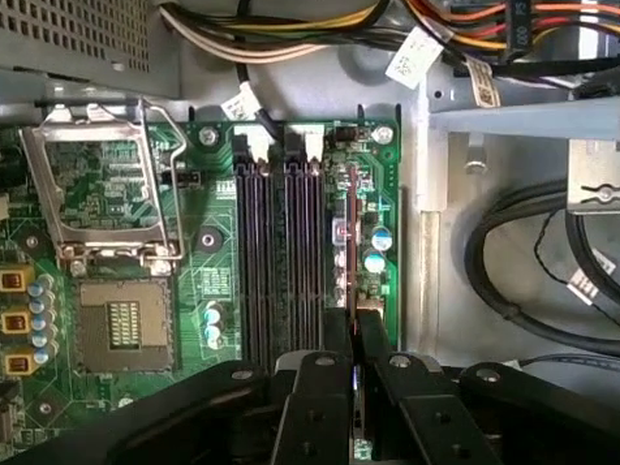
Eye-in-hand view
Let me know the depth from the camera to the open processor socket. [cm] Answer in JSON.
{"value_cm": 22.1}
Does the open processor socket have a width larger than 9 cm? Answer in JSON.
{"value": false}
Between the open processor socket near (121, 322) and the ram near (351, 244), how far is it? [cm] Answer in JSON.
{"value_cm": 10.5}
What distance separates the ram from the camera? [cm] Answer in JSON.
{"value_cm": 21.0}
